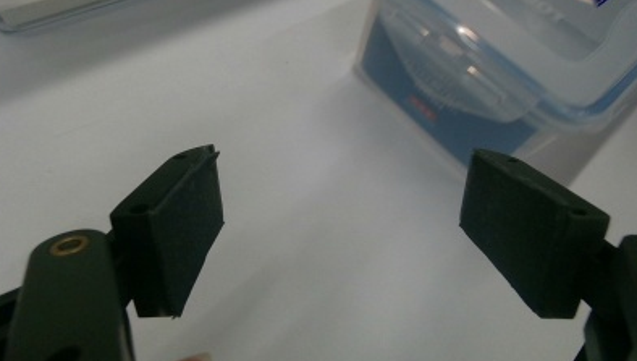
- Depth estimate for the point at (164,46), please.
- 20.6 cm
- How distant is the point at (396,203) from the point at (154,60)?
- 15.7 cm
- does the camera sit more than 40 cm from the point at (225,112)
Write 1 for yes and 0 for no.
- 0
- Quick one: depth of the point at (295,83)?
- 20.8 cm
